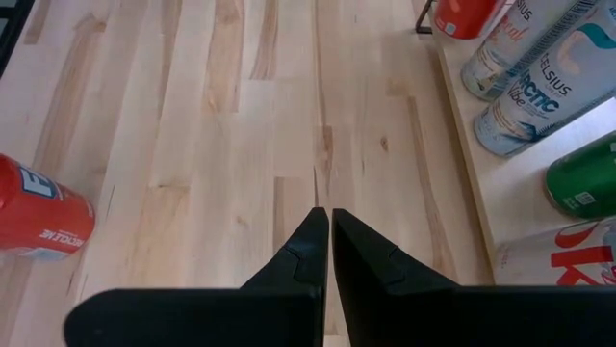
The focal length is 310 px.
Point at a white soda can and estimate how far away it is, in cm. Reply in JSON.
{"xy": [565, 85], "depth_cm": 22.5}
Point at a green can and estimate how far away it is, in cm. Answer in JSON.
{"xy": [580, 177], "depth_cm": 26.7}
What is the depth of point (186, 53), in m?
0.395
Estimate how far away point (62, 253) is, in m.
0.279
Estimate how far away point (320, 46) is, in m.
0.416
